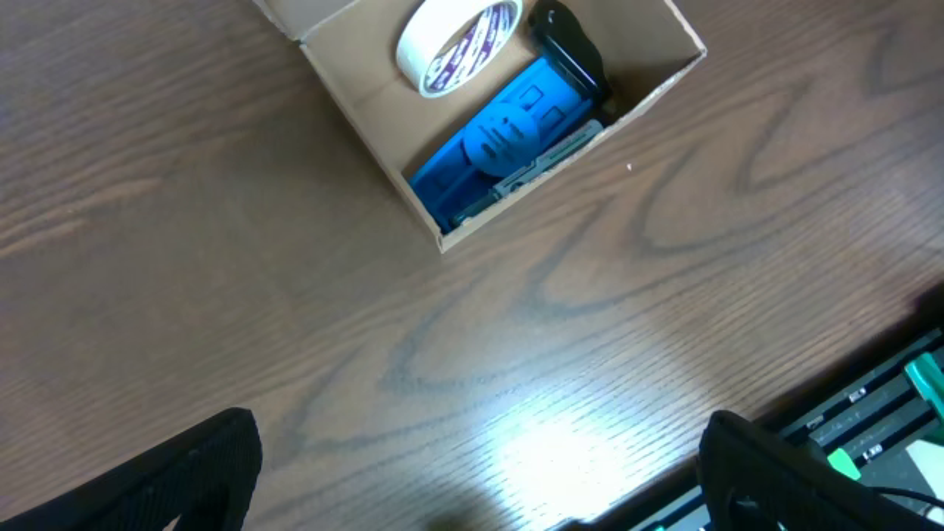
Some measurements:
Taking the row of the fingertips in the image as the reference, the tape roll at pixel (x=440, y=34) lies above it.
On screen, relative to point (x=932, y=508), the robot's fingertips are higher.
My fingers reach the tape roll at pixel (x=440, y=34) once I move 0.8 inches to the left, 2.8 inches up and 9.2 inches forward.
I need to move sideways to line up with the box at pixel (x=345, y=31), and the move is 3.0 inches to the left.
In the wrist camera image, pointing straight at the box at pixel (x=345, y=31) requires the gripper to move up.
